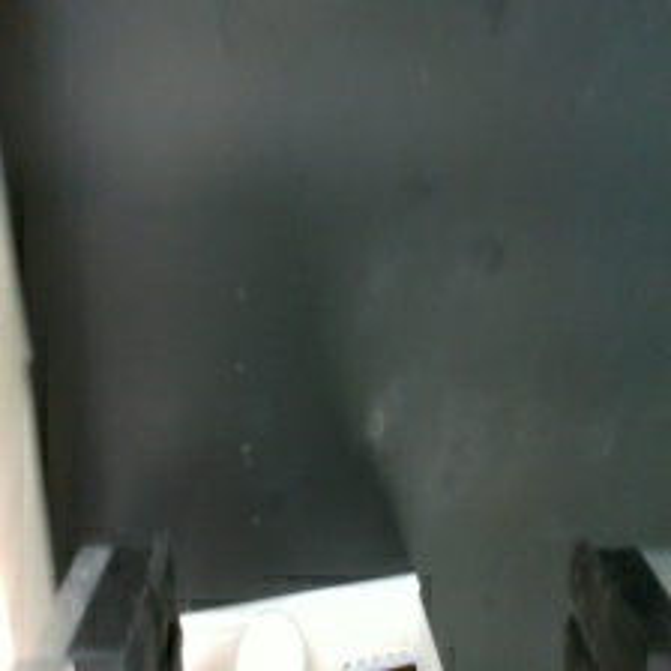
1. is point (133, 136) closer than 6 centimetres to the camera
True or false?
False.
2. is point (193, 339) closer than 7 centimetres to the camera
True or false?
False.
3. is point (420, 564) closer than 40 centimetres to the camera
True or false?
True.
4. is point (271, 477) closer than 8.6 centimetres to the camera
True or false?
False.
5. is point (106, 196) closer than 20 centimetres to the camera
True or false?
True.
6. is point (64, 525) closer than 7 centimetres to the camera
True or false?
False.
